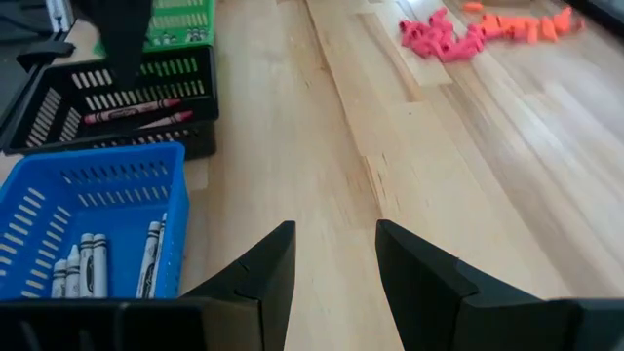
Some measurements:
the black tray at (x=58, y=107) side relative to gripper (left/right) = Left.
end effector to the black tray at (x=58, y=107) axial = 8 inches.
